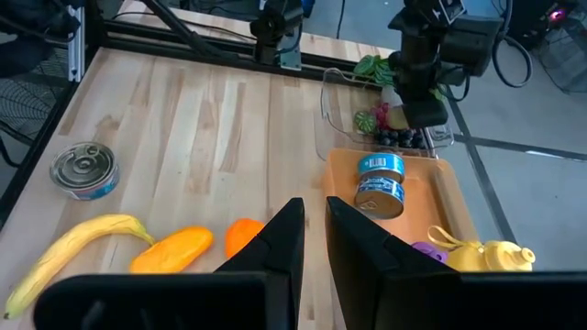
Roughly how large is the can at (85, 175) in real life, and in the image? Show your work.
Actual size ≈ 9.0 cm
Opposite edges: (74, 145), (94, 198)
Size in the image = √((94 - 74)² + (198 - 145)²) = 57 px
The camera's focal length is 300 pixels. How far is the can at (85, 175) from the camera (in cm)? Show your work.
Depth = focal length · actual size / size in the image = 300 · 9.0 / 57 = 47.4 cm
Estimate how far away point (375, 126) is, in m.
0.638
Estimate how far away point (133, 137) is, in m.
0.538
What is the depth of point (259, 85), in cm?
68.0
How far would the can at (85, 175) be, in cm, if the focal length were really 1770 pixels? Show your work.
Depth = focal length · actual size / size in the image = 1770 · 9.0 / 57 = 279.5 cm
